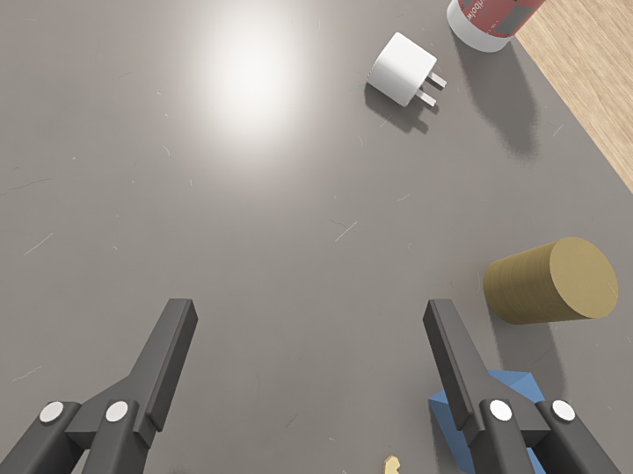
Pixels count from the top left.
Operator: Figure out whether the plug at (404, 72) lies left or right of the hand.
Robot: right
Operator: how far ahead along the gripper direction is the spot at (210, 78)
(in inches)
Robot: 6.3 inches
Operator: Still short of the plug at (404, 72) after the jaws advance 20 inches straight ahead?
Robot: nope
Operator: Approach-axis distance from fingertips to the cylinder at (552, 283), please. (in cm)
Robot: 4.5 centimetres
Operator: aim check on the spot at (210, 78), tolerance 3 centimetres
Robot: nope
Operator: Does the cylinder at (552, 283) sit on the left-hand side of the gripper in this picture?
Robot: nope
